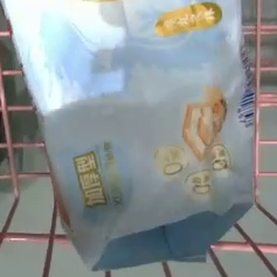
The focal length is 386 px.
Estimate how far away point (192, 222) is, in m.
0.136
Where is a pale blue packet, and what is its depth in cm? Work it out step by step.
Location: (128, 146)
Opposite edges: (30, 93), (249, 70)
Apparent size = √((249 − 30)² + (93 − 70)²) = 220 px
Real size ≈ 7.3 cm
Depth = focal length × real size ÷ apparent size = 386 × 7.3 ÷ 220 = 12.8 cm
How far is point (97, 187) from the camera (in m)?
0.128
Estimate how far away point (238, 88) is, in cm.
12.9
